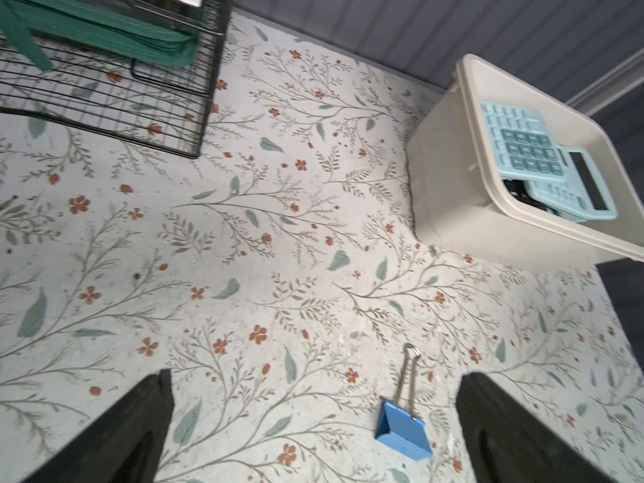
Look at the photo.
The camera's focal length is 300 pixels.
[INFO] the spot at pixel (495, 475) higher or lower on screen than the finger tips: Lower.
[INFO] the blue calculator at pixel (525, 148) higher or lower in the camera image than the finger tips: Higher.
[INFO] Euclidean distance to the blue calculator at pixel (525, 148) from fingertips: 408 mm.
